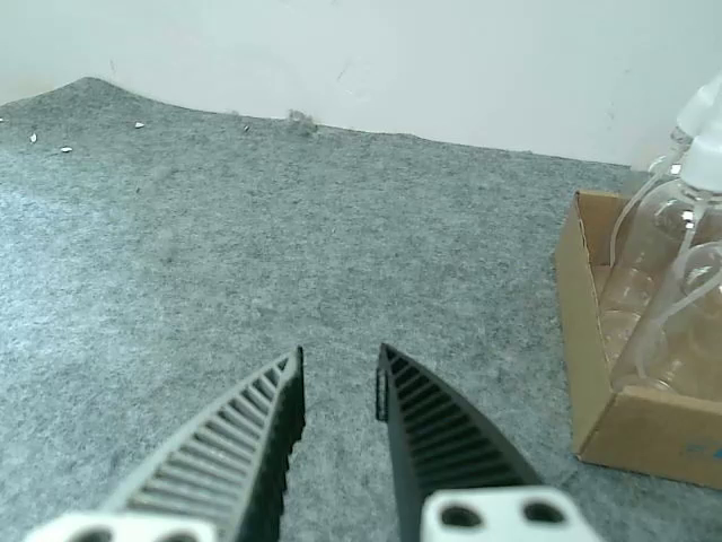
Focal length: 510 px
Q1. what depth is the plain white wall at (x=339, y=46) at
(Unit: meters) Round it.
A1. 0.45m

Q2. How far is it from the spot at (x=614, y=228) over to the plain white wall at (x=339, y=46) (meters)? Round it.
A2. 0.28m

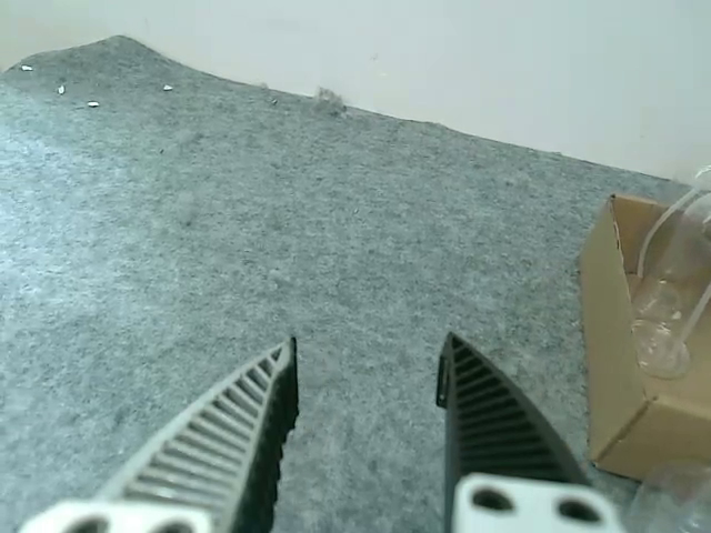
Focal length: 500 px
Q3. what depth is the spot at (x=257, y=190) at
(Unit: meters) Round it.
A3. 0.37m

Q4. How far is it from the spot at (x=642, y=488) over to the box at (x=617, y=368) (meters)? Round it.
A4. 0.05m

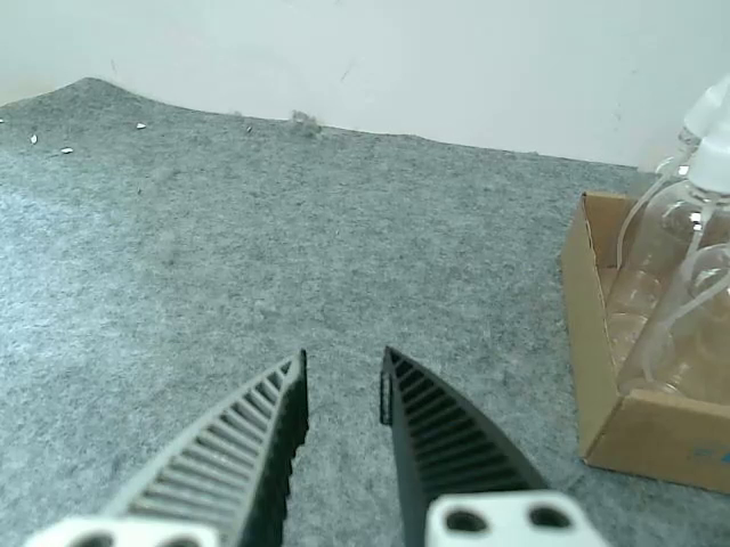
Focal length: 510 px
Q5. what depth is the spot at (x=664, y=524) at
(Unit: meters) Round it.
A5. 0.22m

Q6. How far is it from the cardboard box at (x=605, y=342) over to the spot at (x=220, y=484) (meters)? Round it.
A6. 0.20m

